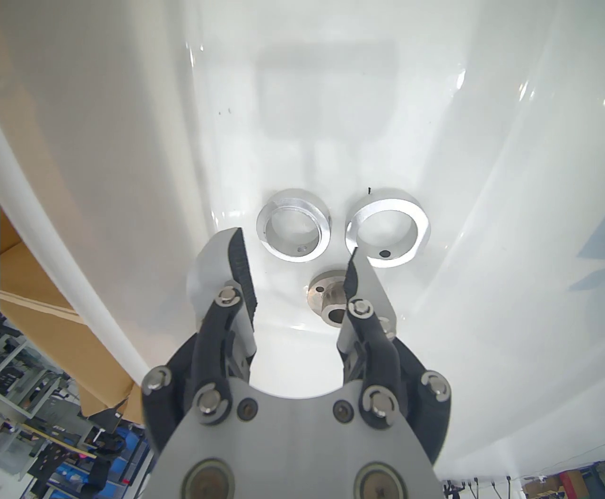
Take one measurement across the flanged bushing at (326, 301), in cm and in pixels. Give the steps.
Actual size ≈ 4.2 cm
Edges: (326, 271), (326, 323)
Size in pixels = 323 - 271 = 52 px
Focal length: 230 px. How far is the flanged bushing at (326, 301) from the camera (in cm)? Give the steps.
Distance = focal length × actual size / size in pixels = 230 × 4.2 / 52 = 18.6 cm
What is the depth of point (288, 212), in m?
0.155
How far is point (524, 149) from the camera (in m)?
0.111
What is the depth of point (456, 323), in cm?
19.5
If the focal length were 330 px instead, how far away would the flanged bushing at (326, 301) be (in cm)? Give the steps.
Distance = focal length × actual size / size in pixels = 330 × 4.2 / 52 = 26.7 cm
